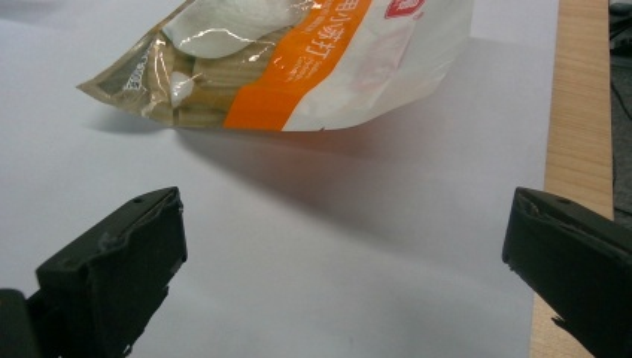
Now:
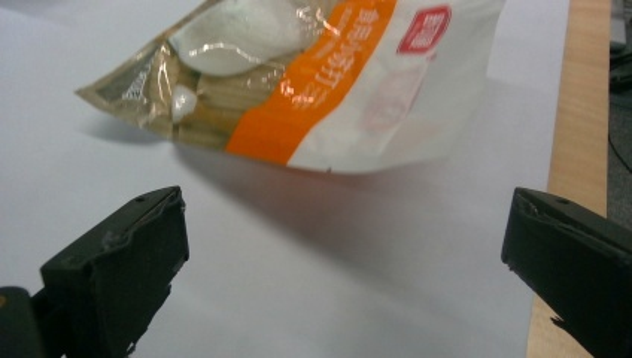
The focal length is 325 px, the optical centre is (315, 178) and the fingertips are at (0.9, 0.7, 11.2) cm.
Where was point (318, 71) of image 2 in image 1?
[308, 44]
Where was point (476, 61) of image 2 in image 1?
[464, 12]
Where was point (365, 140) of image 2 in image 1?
[357, 99]
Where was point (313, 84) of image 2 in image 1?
[305, 56]
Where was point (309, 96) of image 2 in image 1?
[301, 67]
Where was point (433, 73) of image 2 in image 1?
[420, 31]
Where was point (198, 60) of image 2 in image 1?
[192, 46]
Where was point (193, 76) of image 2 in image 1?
[188, 62]
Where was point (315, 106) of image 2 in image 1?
[307, 76]
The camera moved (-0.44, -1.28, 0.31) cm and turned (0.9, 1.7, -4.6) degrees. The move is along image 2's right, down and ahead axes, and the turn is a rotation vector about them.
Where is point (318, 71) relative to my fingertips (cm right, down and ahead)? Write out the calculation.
Match in image 1: (308, 44)
Lens distortion: small
Without the rotation = (308, 44) rotated by (-0.9, -1.7, 4.6) degrees = (309, 49)
Parallax in y = 49 − 71 = -22 px
Pixels from centre = 49 − 178 = -129 px
Depth = (focal length × move down − pixels from centre × move ahead) / parallax = (325 × (-1.28) − (-129) × 0.31) / (-22) = (-416 − (-39.99)) / (-22) = -376.01 / (-22) = 17.1 cm
Right of the camera = (x − centre x) × depth / focal length = (318 − 315) × 17.1 / 325 = 0.2 cm
Down from the camera = (y − centre y) × depth / focal length = (71 − 178) × 17.1 / 325 = -5.6 cm
Offset = (right, down, depth) − fingertips = (0.2, -5.6, 17.1) − (0.9, 0.7, 11.2) = (-0.7, -6.3, 5.9) cm
Would the fingertips close on that exact spot? no
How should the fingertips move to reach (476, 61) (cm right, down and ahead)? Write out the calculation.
Match in image 1: (464, 12)
Lens distortion: small
Without the rotation = (464, 12) rotated by (-0.9, -1.7, 4.6) degrees = (464, 32)
Parallax in y = 32 − 61 = -29 px
Pixels from centre = 32 − 178 = -146 px
Depth = (focal length × move down − pixels from centre × move ahead) / parallax = (325 × (-1.28) − (-146) × 0.31) / (-29) = (-416 − (-45.26)) / (-29) = -370.74 / (-29) = 12.8 cm
Right of the camera = (x − centre x) × depth / focal length = (476 − 315) × 12.8 / 325 = 6.3 cm
Down from the camera = (y − centre y) × depth / focal length = (61 − 178) × 12.8 / 325 = -4.6 cm
Offset = (right, down, depth) − fingertips = (6.3, -4.6, 12.8) − (0.9, 0.7, 11.2) = (5.4, -5.3, 1.6) cm
Would the fingertips close on that exact spot? no
